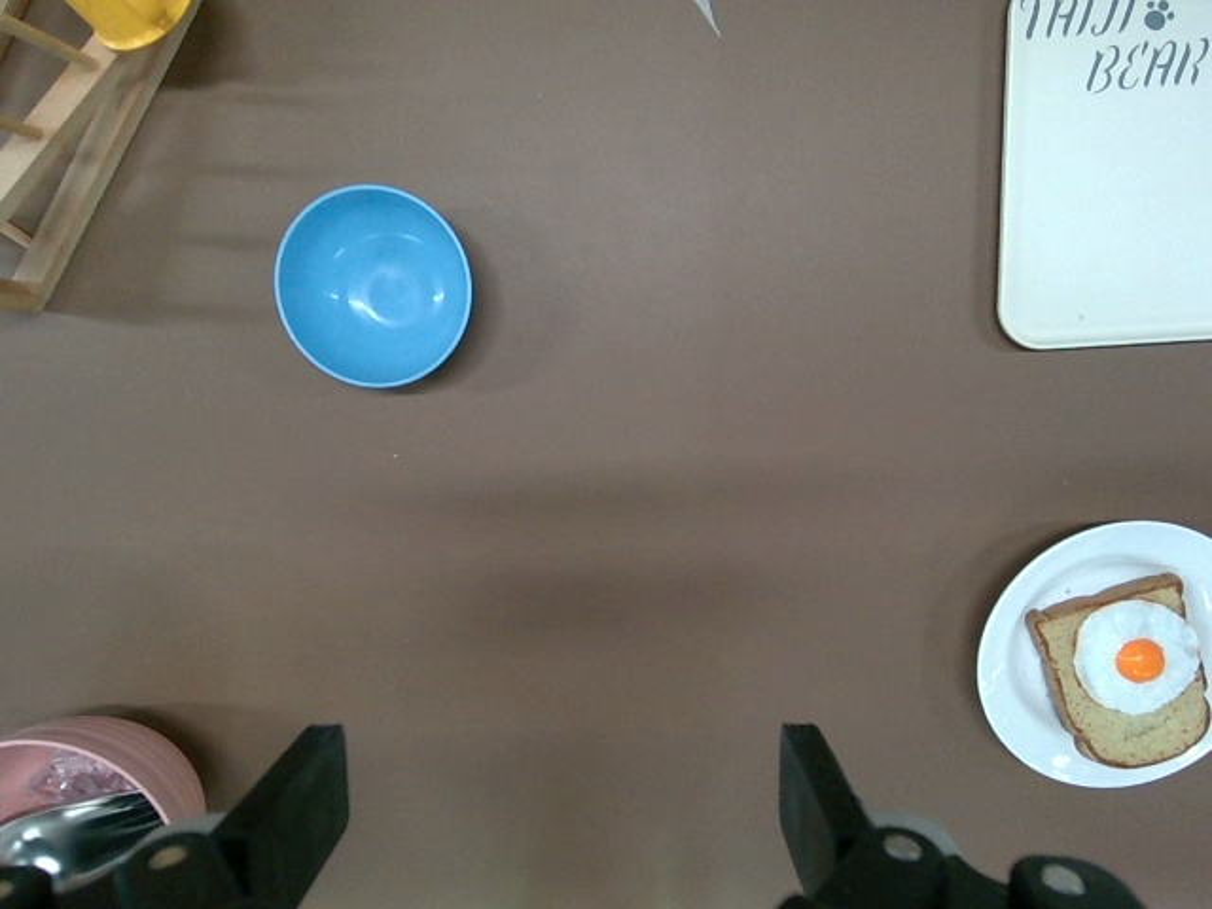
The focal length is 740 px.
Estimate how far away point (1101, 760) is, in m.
0.578
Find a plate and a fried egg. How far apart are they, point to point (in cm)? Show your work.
Plate: pixel (1112, 553), depth ≈ 57.0 cm
Fried egg: pixel (1139, 648), depth ≈ 56.4 cm
Gap in the image plane ≈ 7.5 cm
Depth gap = 57.0 - 56.4 = 0.6 cm
Straight-line distance = √(gap in the image plane² + depth gap²) = √(7.5² + 0.6²) = 7.5 cm
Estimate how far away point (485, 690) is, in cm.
61.1
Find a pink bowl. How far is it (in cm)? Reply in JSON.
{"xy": [124, 747], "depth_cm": 56.8}
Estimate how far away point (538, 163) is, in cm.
53.5
